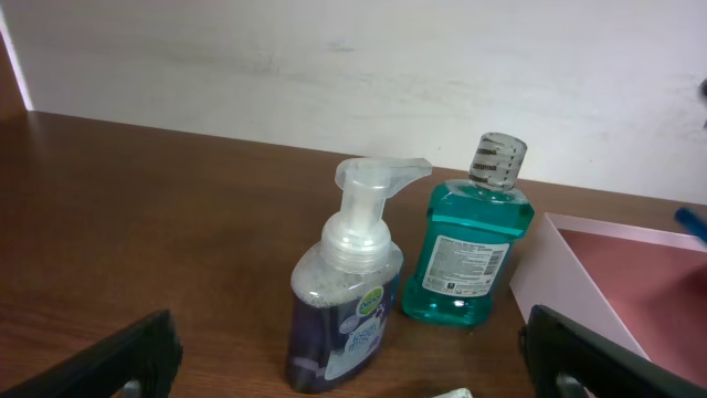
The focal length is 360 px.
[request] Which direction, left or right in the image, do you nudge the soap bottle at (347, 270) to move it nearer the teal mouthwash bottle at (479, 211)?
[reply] right
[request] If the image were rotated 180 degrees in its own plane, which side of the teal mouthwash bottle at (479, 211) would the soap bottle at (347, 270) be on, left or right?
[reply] right
